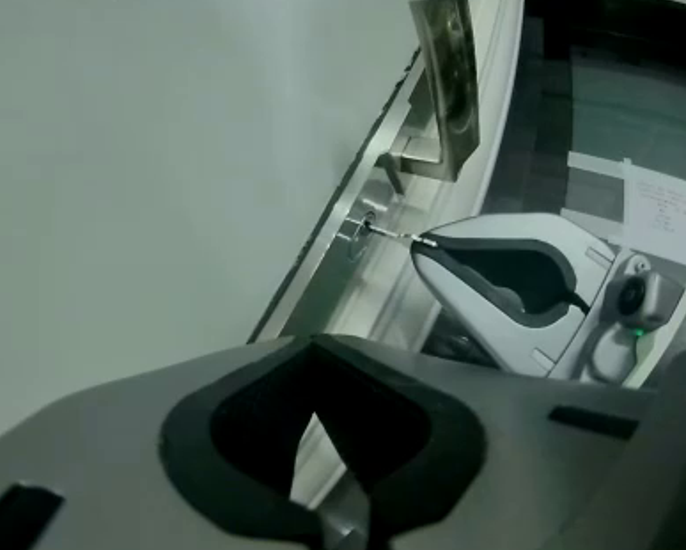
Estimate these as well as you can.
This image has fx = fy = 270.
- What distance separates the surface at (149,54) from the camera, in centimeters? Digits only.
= 5.6
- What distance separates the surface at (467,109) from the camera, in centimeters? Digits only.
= 12.5
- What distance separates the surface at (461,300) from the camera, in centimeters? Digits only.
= 15.3
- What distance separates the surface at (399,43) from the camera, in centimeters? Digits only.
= 16.0
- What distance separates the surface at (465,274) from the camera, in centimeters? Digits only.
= 15.5
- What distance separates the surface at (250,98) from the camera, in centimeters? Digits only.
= 9.5
